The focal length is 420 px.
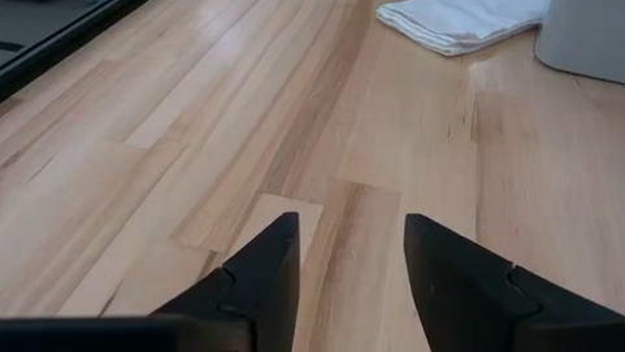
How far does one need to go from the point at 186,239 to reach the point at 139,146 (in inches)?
3.99

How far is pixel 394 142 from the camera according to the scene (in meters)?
0.313

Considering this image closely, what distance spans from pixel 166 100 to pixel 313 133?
13.2cm

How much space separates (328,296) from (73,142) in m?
0.229

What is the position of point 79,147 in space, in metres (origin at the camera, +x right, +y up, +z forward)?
(-0.173, 0.021, 0.312)

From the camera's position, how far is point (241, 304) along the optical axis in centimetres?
6.2

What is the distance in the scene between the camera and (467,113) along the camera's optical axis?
33.7 cm

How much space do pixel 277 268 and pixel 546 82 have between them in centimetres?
37.9

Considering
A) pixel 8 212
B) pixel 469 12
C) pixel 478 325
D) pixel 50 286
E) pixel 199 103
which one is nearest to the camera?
pixel 478 325

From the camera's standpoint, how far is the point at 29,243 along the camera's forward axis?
25.0 centimetres

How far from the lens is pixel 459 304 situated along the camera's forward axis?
7.6 cm

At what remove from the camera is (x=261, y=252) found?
0.082 metres

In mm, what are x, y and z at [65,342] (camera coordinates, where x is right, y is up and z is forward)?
(-21, -14, 35)

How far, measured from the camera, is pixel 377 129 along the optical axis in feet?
1.060

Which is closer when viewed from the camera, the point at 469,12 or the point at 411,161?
the point at 411,161

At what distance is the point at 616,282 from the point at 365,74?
244mm

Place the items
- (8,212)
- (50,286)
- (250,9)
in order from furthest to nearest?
(250,9) → (8,212) → (50,286)

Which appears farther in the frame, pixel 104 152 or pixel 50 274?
pixel 104 152

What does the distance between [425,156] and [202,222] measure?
160mm

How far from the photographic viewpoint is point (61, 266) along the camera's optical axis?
0.780ft

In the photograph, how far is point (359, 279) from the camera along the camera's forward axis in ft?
0.755

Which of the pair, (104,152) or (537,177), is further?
(104,152)

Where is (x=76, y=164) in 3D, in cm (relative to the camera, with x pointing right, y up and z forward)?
(-16.9, 0.8, 29.9)
